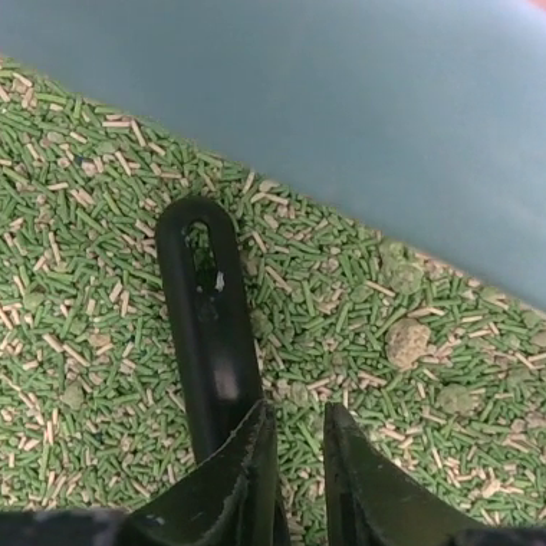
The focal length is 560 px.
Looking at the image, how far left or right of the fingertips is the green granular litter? 8.8 cm left.
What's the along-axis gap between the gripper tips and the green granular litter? 2.0 cm in the pointing direction.
